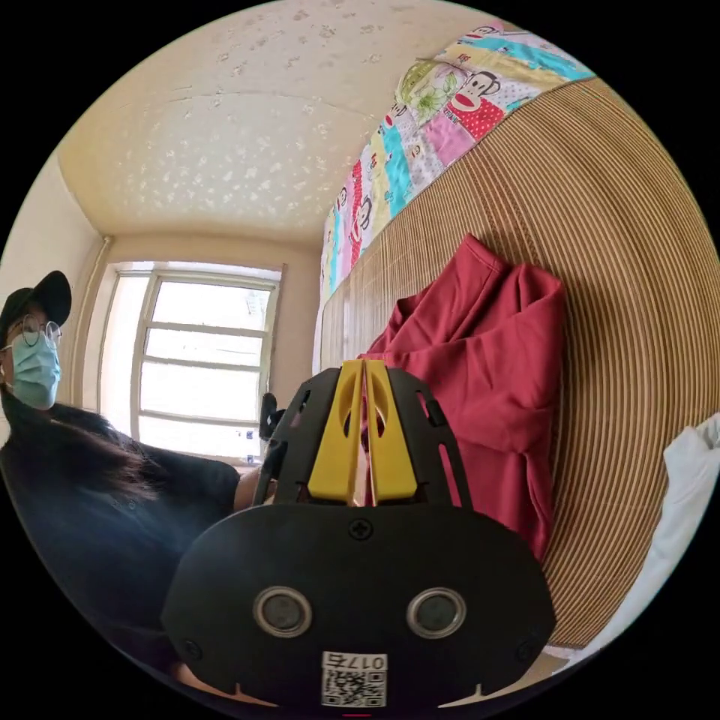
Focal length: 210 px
**Question:** Does the surface at 264,259 lie beyond 70cm of the camera?
a: Yes
b: No
**Answer:** a

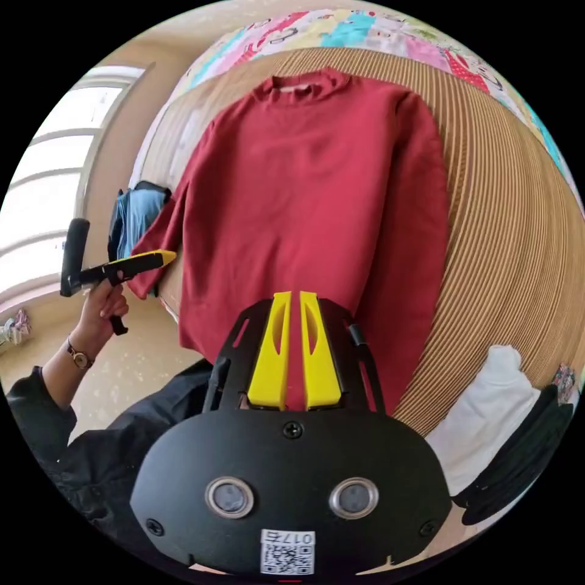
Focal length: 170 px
**Question:** Does the surface at 140,244 lie beyond 21cm of the camera?
a: Yes
b: No
**Answer:** a

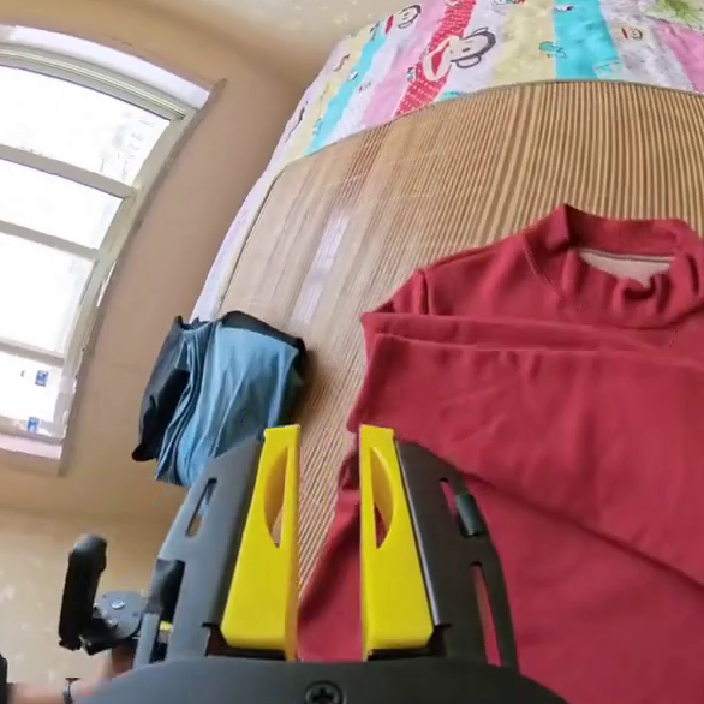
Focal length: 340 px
**Question:** Does the surface at 52,263 lie beyond 50cm of the camera?
a: Yes
b: No
**Answer:** a

